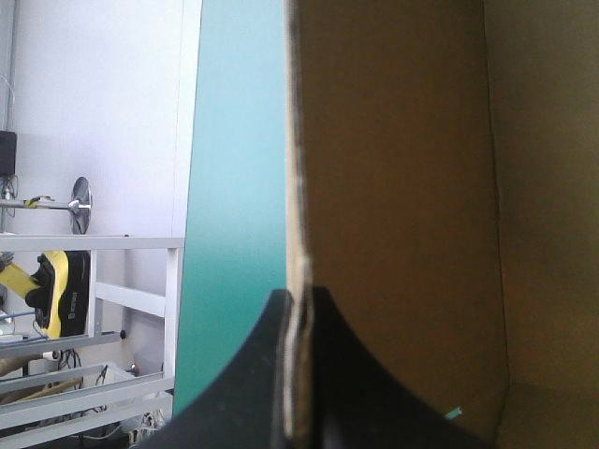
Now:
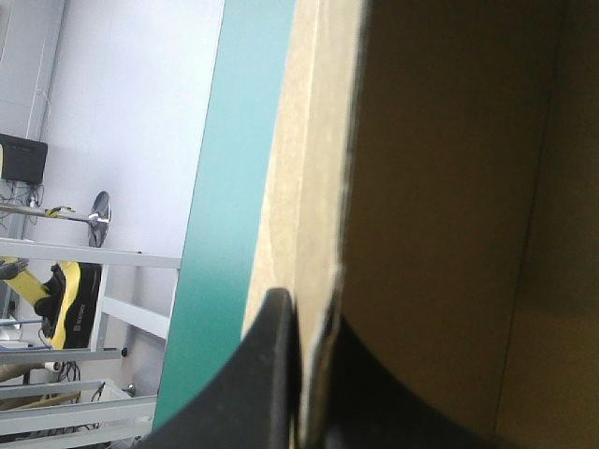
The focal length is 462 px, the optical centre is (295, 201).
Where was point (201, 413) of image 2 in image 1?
on the gripper
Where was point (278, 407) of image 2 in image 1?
on the gripper
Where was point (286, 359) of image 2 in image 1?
on the gripper
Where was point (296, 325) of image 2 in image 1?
on the gripper
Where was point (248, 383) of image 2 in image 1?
on the gripper
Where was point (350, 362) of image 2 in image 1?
on the gripper
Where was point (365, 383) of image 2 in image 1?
on the gripper
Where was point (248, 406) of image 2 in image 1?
on the gripper
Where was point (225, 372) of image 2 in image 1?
on the gripper
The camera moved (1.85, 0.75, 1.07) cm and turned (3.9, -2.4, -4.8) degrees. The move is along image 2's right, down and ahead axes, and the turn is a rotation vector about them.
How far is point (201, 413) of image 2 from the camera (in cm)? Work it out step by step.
In image 1: it moves with the camera, so can't triangulate
Depth by eye ~ 6.7 cm
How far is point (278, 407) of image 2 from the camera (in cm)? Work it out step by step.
In image 1: it moves with the camera, so can't triangulate
Depth by eye ~ 6.8 cm
